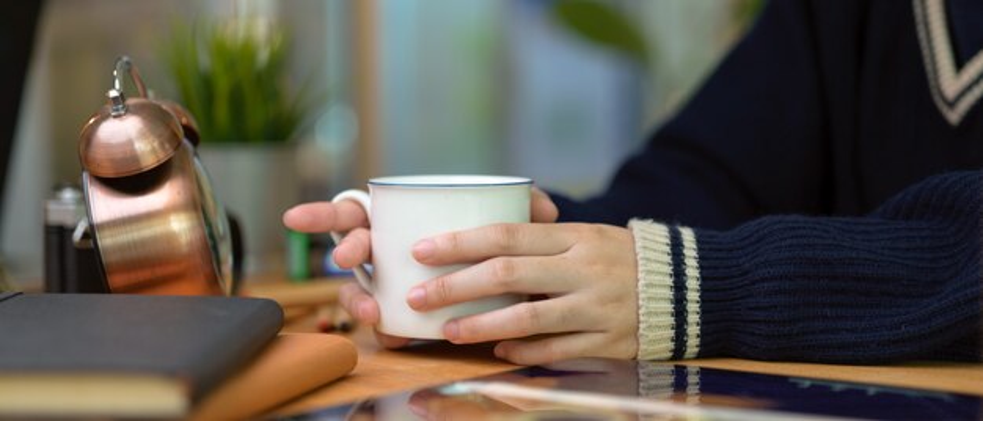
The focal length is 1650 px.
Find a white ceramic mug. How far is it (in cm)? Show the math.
Location: (424, 220)
Edge pixels: (377, 327), (481, 176)
Size in pixels = √((481 − 377)² + (327 − 176)²) = 183 px
Actual size ≈ 9.4 cm
Depth = focal length × actual size / size in pixels = 1650 × 9.4 / 183 = 84.8 cm
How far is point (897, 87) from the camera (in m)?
1.178
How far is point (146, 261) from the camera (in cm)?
86.5
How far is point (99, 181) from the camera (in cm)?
86.8
